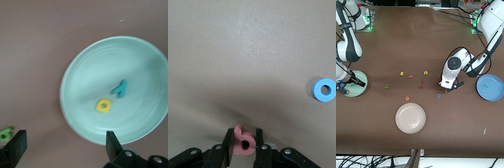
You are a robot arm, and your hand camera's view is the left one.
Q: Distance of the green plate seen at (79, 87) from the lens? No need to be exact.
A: approx. 25 cm
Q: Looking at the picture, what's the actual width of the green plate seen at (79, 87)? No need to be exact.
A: approx. 20 cm
